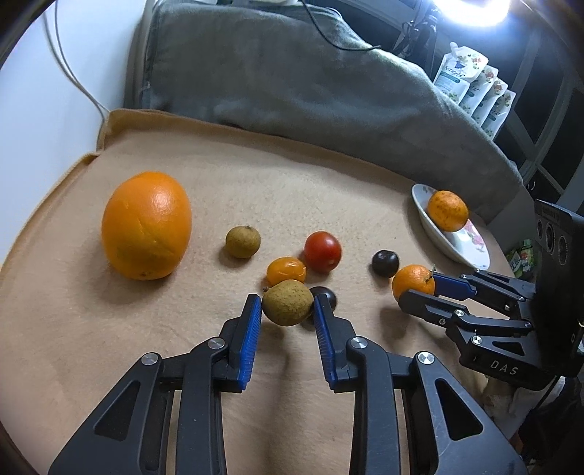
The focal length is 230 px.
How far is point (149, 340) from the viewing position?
0.343 feet

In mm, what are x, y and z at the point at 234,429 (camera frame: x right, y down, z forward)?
(-29, 100, 87)

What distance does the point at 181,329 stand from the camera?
11.7 centimetres

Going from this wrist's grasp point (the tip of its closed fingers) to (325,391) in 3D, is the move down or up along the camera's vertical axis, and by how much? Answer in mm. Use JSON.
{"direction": "down", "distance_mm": 58}

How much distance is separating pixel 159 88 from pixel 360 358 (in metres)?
0.347

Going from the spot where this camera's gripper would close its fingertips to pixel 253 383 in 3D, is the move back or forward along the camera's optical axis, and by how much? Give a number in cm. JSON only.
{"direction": "back", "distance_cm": 2.1}

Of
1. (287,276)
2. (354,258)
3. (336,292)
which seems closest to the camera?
(287,276)

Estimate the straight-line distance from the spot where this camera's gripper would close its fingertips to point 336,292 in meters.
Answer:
0.056

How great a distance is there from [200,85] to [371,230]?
0.924ft

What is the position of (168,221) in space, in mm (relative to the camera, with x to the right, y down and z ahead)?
(-67, -12, 114)

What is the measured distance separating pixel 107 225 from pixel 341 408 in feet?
0.584

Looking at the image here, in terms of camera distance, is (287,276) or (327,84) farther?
(327,84)

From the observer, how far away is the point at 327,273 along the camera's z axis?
18.1cm

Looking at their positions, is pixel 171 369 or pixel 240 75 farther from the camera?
pixel 240 75

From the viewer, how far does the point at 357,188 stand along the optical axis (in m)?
0.286

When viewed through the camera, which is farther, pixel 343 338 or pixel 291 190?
pixel 291 190

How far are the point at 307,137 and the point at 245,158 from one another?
93 millimetres

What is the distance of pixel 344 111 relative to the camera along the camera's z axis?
24.7cm

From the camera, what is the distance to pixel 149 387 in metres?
0.050

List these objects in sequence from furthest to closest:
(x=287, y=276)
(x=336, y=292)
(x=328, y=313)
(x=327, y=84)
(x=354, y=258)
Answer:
(x=327, y=84) > (x=354, y=258) > (x=336, y=292) > (x=287, y=276) > (x=328, y=313)

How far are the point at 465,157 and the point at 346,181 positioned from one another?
26.6 cm

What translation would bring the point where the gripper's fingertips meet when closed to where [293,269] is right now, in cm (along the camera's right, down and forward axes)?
(0.4, -1.7, 2.4)

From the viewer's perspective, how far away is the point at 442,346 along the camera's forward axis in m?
0.161

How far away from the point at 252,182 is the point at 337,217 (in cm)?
9.6

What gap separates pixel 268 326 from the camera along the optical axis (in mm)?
137

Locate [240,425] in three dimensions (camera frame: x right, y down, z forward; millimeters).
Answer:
(-26, 99, 90)

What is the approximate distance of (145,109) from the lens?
20.2 cm
